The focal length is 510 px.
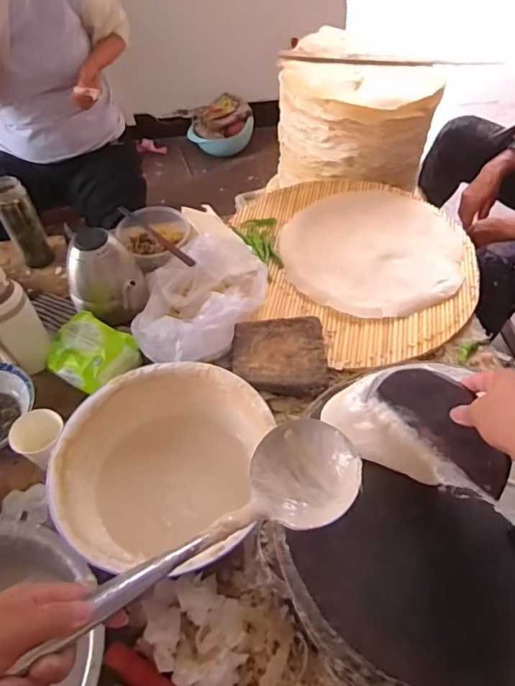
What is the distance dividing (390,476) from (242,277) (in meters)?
0.48

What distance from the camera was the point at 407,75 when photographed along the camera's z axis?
3.378ft

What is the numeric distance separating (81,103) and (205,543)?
1.09 m

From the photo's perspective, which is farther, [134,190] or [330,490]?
[134,190]

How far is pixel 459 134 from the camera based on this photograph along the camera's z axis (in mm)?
1204

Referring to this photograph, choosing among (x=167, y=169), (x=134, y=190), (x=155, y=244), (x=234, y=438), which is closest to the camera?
(x=234, y=438)

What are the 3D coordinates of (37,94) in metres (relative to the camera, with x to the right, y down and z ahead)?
(-0.539, -0.608, 1.251)

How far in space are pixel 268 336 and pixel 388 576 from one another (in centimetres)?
43.0

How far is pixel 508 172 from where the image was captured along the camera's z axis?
117.9 cm

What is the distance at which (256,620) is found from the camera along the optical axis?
0.59m

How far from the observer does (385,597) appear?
0.48 m

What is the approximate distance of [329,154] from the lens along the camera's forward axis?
107.5 centimetres

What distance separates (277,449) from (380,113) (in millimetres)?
742

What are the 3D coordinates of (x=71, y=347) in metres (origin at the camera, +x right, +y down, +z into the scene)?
(-0.280, 0.007, 0.771)

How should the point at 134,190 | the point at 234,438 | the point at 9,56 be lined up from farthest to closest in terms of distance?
1. the point at 134,190
2. the point at 9,56
3. the point at 234,438

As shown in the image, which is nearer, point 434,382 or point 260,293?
point 434,382

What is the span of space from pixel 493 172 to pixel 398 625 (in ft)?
3.29

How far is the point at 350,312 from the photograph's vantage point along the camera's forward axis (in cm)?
86.2

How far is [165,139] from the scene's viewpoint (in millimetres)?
1949

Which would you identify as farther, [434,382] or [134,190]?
[134,190]

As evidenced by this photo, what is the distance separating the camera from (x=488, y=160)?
3.810ft

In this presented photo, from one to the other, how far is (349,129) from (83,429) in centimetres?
76.2

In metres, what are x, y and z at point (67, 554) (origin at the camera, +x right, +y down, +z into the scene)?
(-0.213, 0.237, 0.573)
